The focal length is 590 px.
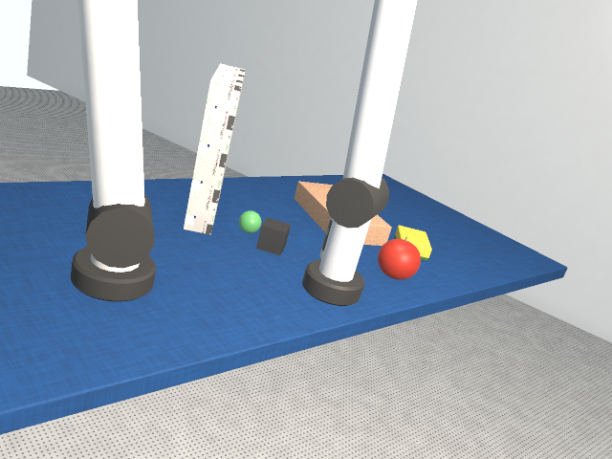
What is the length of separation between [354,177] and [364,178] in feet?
0.052

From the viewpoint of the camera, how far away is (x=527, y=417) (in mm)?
2321

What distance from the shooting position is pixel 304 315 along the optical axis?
0.901m

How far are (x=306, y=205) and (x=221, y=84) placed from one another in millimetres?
414

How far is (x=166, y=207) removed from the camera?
115.2 centimetres

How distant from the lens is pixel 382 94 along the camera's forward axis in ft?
2.799

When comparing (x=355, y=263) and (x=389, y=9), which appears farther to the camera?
(x=355, y=263)

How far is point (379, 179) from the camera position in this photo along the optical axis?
90.7 cm

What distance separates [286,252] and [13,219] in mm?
467

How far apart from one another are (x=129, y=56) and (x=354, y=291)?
19.16 inches

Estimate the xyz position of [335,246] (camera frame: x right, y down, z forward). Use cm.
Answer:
(4.6, 2.6, 93.9)

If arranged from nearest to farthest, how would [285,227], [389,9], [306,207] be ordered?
[389,9] < [285,227] < [306,207]

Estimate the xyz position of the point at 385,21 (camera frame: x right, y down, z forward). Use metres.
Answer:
(0.110, -0.286, 0.823)

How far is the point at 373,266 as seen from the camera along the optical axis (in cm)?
113.6

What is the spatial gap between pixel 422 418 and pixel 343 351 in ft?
1.379

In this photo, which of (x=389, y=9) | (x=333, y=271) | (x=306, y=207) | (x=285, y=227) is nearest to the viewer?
(x=389, y=9)

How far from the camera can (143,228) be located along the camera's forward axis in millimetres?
777

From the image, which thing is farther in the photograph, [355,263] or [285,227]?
[285,227]

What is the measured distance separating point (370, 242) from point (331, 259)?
0.296 metres

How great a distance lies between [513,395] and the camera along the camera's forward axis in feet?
8.002

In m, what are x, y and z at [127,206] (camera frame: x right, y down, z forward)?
(-0.233, -0.031, 0.769)

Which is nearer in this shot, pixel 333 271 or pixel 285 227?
pixel 333 271

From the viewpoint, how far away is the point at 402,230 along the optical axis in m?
1.274
